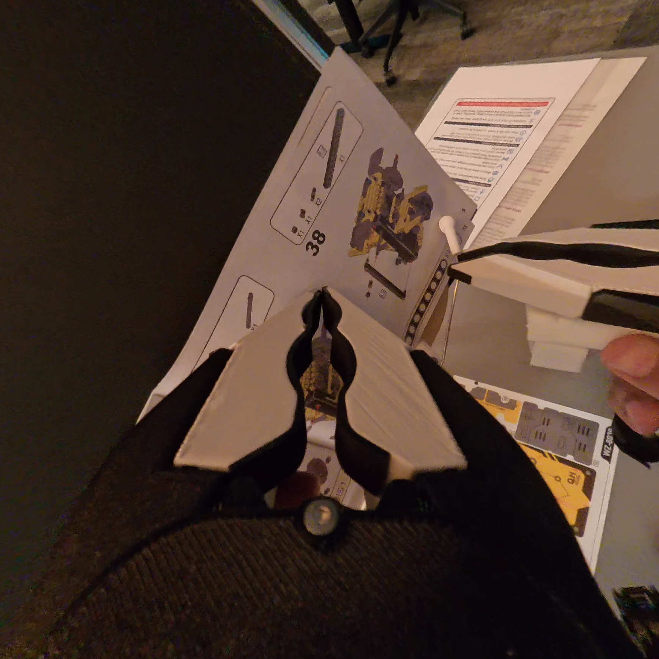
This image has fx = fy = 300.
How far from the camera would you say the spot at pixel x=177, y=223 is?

117 millimetres.

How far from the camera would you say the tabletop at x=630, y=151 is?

297 millimetres.

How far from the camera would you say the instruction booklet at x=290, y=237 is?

131 millimetres.

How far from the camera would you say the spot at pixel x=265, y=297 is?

128 millimetres.

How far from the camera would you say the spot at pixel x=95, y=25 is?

96 millimetres.

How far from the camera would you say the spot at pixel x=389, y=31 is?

1757 millimetres.

